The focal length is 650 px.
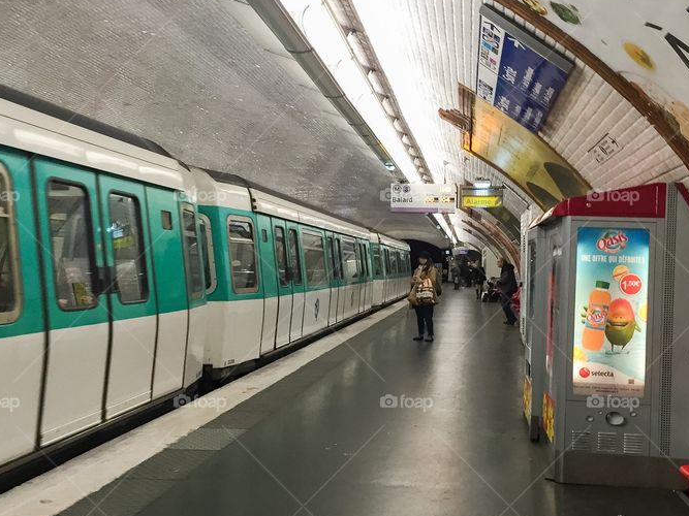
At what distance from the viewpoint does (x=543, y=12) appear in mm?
4556

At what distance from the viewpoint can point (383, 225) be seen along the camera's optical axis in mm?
36653

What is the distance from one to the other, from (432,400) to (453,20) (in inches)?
158

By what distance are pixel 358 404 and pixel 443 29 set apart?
12.9 ft

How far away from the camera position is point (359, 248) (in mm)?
17384

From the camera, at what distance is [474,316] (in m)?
18.7

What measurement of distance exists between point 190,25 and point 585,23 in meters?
4.91

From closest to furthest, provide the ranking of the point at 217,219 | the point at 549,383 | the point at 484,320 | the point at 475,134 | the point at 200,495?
the point at 200,495 < the point at 549,383 < the point at 217,219 < the point at 475,134 < the point at 484,320

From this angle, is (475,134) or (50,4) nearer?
(50,4)

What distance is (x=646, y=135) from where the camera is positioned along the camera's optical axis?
16.8 feet

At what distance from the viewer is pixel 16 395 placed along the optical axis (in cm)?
432

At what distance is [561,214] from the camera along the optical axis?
4745 mm

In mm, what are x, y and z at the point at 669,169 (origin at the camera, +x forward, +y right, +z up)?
(4943, 2551, 692)

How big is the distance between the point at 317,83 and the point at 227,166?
594 cm

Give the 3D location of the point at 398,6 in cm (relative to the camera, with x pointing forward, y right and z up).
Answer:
(578, 48, 224)

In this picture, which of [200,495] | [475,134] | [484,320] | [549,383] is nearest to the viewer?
[200,495]

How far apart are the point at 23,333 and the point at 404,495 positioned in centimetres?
272

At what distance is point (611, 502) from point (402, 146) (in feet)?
32.4

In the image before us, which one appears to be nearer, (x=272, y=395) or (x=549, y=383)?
(x=549, y=383)

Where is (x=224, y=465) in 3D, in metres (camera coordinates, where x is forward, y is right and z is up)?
(4.91, -0.88, -1.55)

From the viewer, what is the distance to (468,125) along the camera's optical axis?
388 inches

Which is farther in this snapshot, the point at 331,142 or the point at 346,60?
the point at 331,142

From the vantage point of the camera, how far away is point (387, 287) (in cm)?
2341
